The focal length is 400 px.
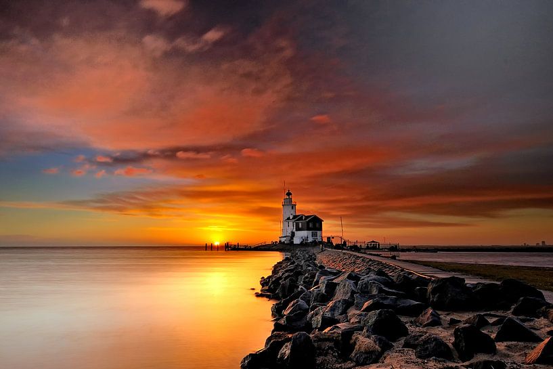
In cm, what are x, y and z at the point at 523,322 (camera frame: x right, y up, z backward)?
(440, -246, -708)

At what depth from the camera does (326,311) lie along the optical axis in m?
9.75

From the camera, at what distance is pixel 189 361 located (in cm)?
927

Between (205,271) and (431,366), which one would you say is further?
(205,271)

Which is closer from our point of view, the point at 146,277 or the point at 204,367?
the point at 204,367

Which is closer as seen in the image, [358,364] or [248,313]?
[358,364]

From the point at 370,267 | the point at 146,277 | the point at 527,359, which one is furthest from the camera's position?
the point at 146,277

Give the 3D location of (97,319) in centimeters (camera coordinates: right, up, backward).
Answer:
(-670, -505, -1490)

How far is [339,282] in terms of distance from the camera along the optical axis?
11.8 meters

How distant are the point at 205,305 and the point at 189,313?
7.72 feet

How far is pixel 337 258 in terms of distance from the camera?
34250 mm

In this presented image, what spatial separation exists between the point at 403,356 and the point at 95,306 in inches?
630

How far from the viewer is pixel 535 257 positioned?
62.3 metres

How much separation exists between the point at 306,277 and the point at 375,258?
9.76 metres

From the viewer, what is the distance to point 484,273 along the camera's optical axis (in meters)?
18.9

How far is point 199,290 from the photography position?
2427 centimetres

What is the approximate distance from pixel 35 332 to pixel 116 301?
691 cm

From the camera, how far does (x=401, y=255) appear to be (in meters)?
60.4

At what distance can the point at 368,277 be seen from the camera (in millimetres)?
11367

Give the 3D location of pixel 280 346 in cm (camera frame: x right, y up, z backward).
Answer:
(8, -301, -739)

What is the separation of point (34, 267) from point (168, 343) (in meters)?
46.9

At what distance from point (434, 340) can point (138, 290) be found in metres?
21.6

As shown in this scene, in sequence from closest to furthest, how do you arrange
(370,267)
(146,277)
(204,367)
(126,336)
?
1. (204,367)
2. (126,336)
3. (370,267)
4. (146,277)
